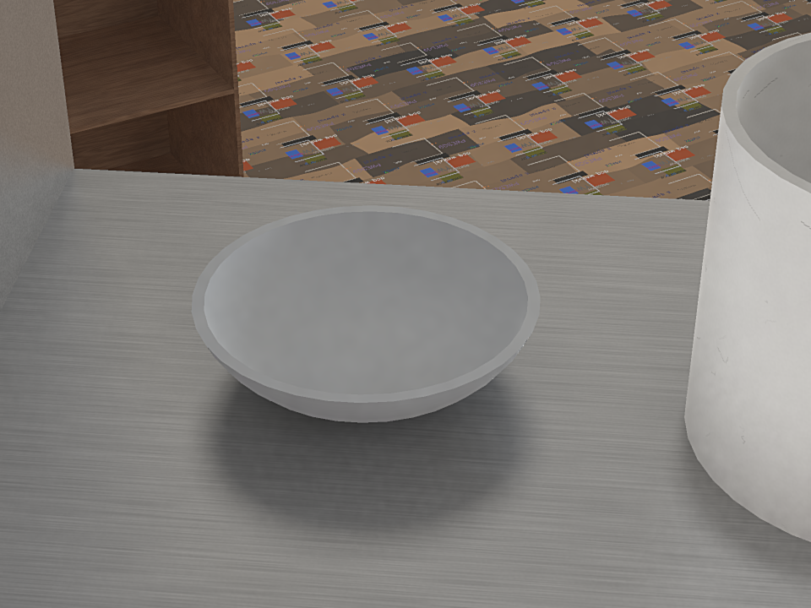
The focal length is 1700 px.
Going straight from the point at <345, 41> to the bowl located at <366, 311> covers 2.71 meters.
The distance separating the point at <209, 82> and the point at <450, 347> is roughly 1.68 meters.
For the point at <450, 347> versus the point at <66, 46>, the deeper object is the point at <66, 46>.
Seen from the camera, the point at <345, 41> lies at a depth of 3.10 meters.
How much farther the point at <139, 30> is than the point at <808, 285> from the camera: 1.84 meters.
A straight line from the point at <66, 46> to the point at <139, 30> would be 0.10 meters long.
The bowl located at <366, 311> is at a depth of 0.44 meters.
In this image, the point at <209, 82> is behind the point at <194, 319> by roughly 1.66 meters.
